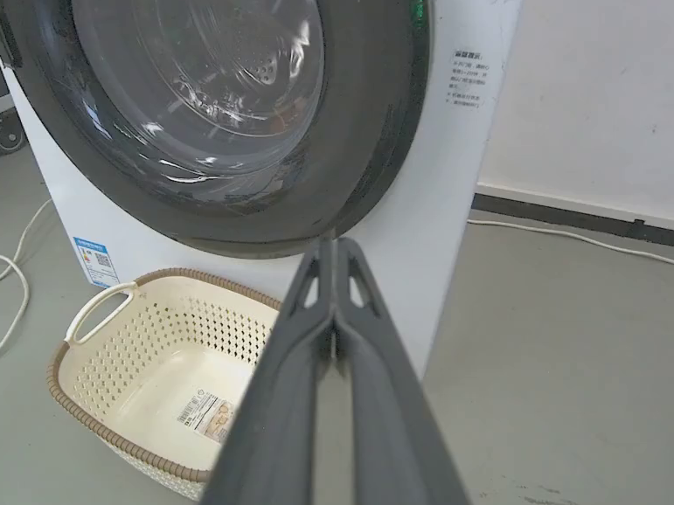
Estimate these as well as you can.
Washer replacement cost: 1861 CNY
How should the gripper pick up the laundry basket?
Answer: Grip the looped side handle.
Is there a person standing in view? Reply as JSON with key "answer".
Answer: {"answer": "no"}
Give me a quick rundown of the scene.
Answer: A white front-loading machine with a big dark-rimmed round door stands on a grey floor. A cream perforated basket with a brown rim sits in front of it, and a gripper reaches in from the bottom. White cables run along the floor on both sides.
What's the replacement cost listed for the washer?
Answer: The washer's replacement cost is 1861 CNY.
is the door located at [203, 65] further away than 1m from cam
Answer: No.
the depth at the spot at [551, 287]?
Answer: The spot at [551, 287] has a depth from the camera of 0.854m.
